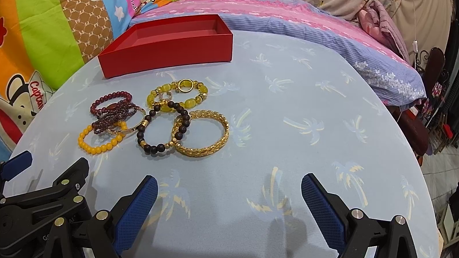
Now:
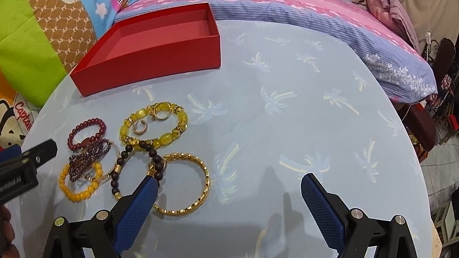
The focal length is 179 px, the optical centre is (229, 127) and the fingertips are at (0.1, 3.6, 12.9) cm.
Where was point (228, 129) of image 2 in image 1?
[240, 100]
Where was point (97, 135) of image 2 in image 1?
[123, 101]
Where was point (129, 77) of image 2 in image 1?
[151, 63]
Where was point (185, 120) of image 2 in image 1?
[206, 91]
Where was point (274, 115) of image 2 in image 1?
[277, 93]
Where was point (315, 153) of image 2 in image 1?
[312, 118]
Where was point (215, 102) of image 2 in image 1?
[229, 82]
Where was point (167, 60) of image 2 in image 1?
[188, 51]
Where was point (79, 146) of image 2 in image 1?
[104, 110]
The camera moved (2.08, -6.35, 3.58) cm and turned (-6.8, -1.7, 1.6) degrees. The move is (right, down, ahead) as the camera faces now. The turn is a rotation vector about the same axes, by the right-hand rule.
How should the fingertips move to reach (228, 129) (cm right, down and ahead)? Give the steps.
In image 1: (240, 100)
Lens distortion: small
With the camera's turn undone = (240, 100) rotated by (6.8, 1.7, -1.6) degrees = (245, 77)
Parallax in y = 77 - 129 = -52 px
Pixels from centre = 77 - 127 = -50 px
Depth = (focal length × move down - pixels from centre × move ahead) / parallax = (179 × (-6.35) - (-50) × 3.58) / (-52) = (-1136.65 - (-179)) / (-52) = -957.65 / (-52) = 18.4 cm
Right of the camera = (x - centre x) × depth / focal length = (228 - 229) × 18.4 / 179 = -0.1 cm
Down from the camera = (y - centre y) × depth / focal length = (129 - 127) × 18.4 / 179 = 0.2 cm
Offset = (right, down, depth) - fingertips = (-0.1, 0.2, 18.4) - (0.1, 3.6, 12.9) = (-0.2, -3.4, 5.5) cm
Between the fingers? no
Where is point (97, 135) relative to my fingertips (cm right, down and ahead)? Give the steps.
In image 1: (123, 101)
Lens distortion: too large to triangulate
Depth ≈ 16.5 cm
Right of the camera ≈ -15.2 cm
Down from the camera ≈ 0.8 cm
Offset = (right, down, depth) - fingertips = (-15.2, 0.8, 16.5) - (0.1, 3.6, 12.9) = (-15.3, -2.8, 3.6) cm
Between the fingers? no
